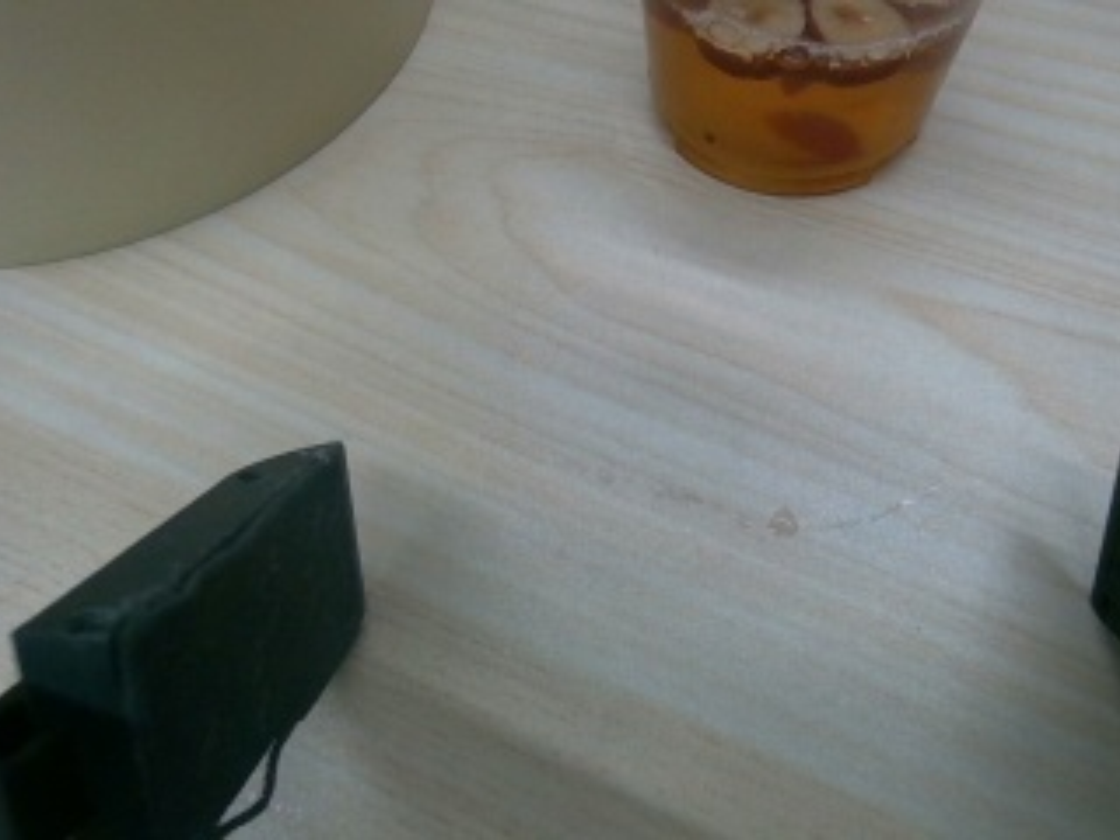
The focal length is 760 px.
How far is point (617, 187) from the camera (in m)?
0.127
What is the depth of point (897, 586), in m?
0.097
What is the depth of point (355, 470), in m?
0.104
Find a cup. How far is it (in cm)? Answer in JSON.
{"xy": [796, 78], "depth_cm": 10.6}
